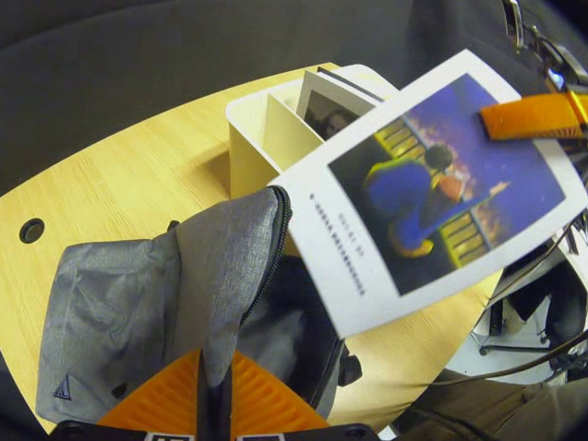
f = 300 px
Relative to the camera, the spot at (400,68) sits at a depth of 37.8 in.
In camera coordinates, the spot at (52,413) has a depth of 7.8 in.
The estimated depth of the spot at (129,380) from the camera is 9.9 in.
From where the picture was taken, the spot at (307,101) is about 16.5 in away.
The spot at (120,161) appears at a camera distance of 19.3 in.
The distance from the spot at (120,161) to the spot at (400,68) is 41.3 in.
